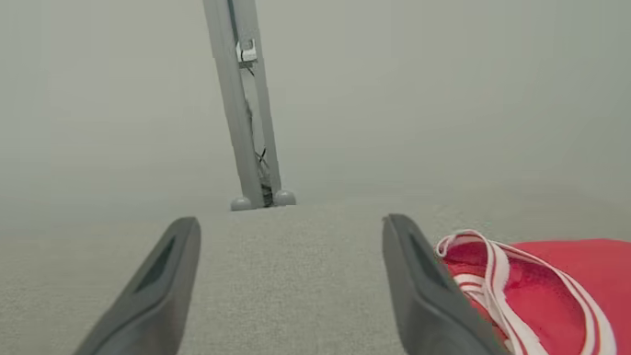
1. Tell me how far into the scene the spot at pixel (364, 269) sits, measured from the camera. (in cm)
It's about 37.2 cm away.
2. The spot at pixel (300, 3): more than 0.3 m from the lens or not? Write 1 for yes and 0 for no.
1
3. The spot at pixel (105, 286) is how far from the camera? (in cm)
I'd estimate 37.8 cm.
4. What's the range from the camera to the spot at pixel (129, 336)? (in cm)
The depth is 7.1 cm.
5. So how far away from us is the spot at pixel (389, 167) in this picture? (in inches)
About 31.3 in.
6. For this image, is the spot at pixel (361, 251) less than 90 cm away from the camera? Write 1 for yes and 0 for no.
1
